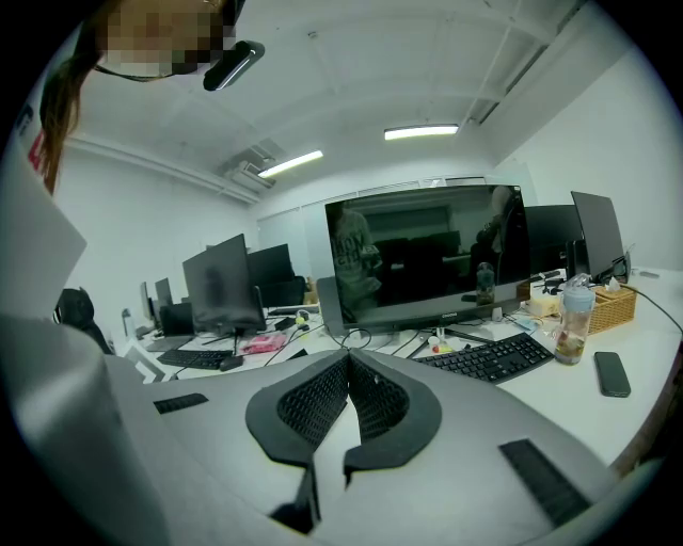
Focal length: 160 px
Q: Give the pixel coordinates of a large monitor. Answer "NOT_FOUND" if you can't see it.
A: 426,256
